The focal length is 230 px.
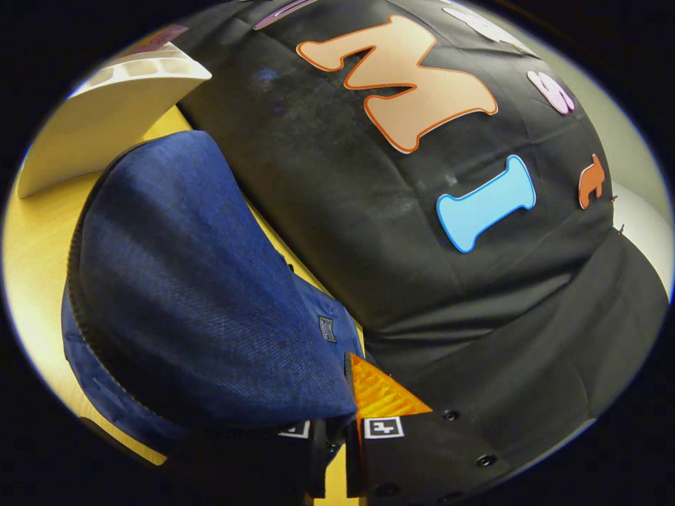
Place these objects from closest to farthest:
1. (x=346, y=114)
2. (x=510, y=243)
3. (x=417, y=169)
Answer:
(x=346, y=114), (x=417, y=169), (x=510, y=243)

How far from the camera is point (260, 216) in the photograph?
0.483 meters

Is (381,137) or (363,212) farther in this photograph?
(363,212)

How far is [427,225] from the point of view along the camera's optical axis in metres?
0.460

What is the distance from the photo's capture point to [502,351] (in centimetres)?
54.4

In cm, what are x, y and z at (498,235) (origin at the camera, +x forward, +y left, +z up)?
(45.7, -40.2, 5.4)

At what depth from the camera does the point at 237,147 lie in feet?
1.337

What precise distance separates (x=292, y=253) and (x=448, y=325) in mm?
506

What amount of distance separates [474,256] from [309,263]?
0.409 metres

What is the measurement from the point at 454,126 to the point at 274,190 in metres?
0.415

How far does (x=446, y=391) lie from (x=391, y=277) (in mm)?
530

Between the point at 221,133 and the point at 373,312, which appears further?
the point at 373,312

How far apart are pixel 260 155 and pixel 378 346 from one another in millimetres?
677

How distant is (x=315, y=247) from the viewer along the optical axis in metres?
0.504

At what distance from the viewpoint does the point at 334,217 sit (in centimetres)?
46.7

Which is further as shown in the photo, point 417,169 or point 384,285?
point 384,285

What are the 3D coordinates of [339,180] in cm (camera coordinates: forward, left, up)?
(42.9, -0.3, 16.6)

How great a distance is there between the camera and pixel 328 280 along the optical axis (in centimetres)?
54.8

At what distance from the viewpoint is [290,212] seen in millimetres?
470

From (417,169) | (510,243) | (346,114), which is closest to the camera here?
(346,114)

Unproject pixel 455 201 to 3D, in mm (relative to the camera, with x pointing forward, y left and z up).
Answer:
(431, -256, 130)

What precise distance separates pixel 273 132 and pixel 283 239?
0.276 m

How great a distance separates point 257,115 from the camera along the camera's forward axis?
0.367 metres
